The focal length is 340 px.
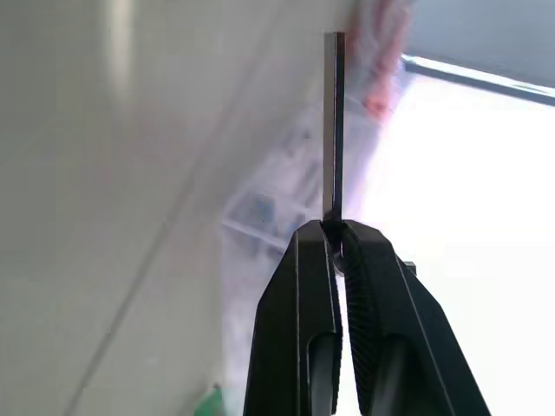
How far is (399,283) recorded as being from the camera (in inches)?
2.65

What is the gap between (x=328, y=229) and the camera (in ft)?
0.306

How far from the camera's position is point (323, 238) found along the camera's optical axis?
0.274 ft

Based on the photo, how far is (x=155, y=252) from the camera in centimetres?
19.9

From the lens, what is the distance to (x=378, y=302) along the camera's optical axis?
0.209 feet

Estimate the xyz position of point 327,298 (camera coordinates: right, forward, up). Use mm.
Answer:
(10, 66, -18)

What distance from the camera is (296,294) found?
0.067m

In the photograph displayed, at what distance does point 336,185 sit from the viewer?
101mm

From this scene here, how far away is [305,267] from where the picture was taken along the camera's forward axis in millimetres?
73

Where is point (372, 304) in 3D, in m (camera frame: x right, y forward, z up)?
(0.018, 0.064, -0.018)

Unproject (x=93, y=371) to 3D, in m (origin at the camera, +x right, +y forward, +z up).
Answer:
(-0.096, 0.178, -0.088)

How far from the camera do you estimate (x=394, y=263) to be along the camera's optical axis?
7.2cm
